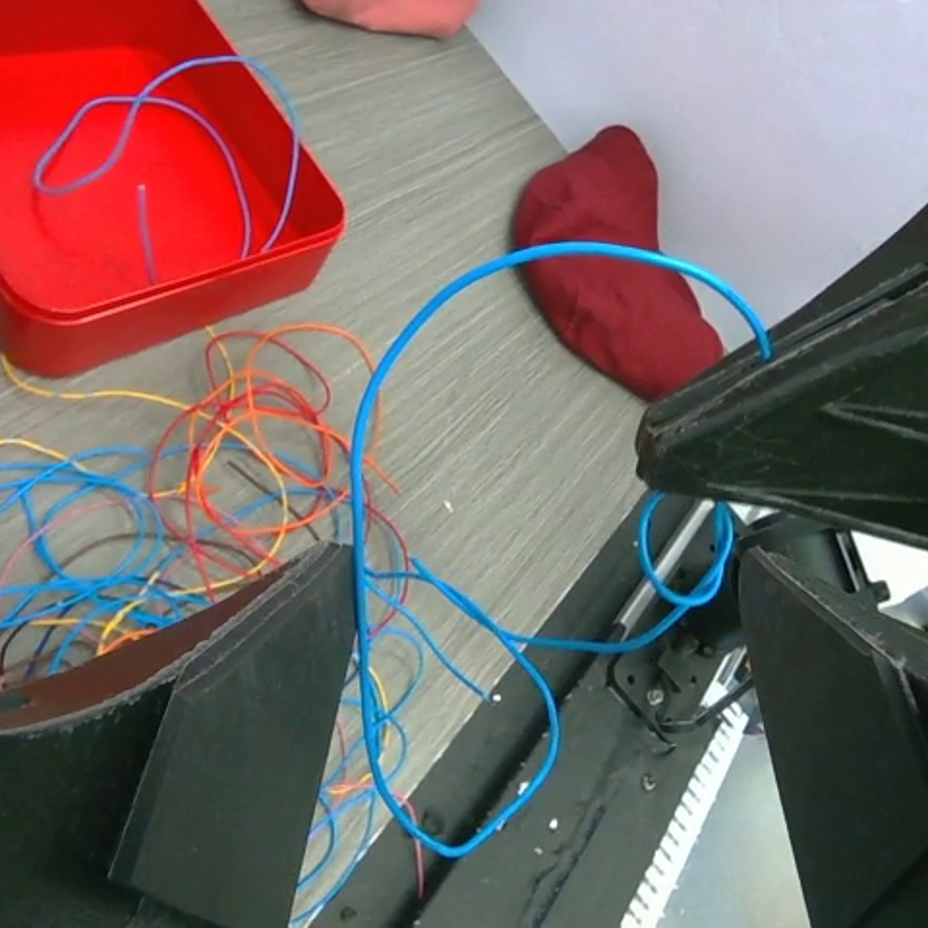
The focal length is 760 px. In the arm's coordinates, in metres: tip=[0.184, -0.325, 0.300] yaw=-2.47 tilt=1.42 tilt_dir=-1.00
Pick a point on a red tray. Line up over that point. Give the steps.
Red tray: at (49, 269)
Going straight down, the gripper lands at: (216, 751)
Gap right in the image ≈ -0.131 m
Gap up in the image ≈ 0.223 m
Image right, in the arm's axes = (cos(yaw), sin(yaw)) = (cos(-2.47), sin(-2.47)) = (-0.783, -0.622)
Image up, in the arm's axes = (-sin(yaw), cos(yaw)) = (0.622, -0.783)
Move = gap right * image right + gap up * image up = -0.131 * (-0.783, -0.622) + 0.223 * (0.622, -0.783) = (0.241, -0.093) m
Goal = tip + move = (0.184, -0.325) + (0.241, -0.093) = (0.425, -0.418) m
Length of the move = sqrt(0.241^2 + (-0.093)^2) = 0.258 m
Lined up before the move (within 0.02 m)? 0.258 >= 0.02, so no
